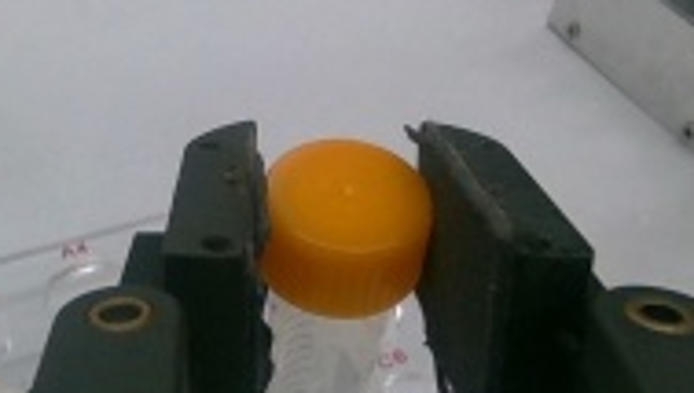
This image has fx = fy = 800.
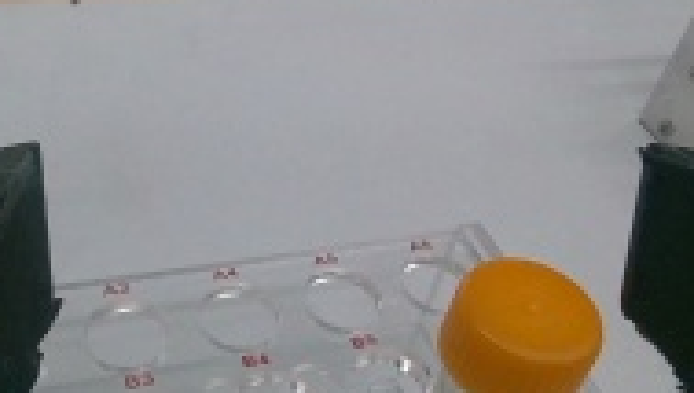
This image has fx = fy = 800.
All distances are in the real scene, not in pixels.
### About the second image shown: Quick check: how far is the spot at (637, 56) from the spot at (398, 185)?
Around 19.0 cm.

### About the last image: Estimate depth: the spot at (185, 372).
Around 15.5 cm.

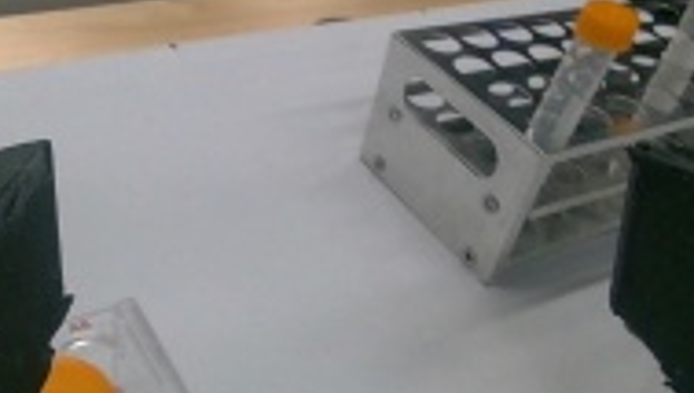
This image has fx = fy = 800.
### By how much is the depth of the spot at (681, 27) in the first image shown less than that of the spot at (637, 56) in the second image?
12.8 cm.

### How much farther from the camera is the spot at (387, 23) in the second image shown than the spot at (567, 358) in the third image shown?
8.1 cm.

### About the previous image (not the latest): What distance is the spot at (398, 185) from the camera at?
Around 32.2 cm.

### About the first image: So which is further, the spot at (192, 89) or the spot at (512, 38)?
The spot at (512, 38).

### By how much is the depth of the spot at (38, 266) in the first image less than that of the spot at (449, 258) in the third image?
21.4 cm.

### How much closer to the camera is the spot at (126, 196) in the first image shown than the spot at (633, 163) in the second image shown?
9.8 cm.

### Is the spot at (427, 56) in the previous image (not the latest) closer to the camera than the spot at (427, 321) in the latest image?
Nope.

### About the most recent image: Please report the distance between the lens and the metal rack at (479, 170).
Around 35.0 cm.

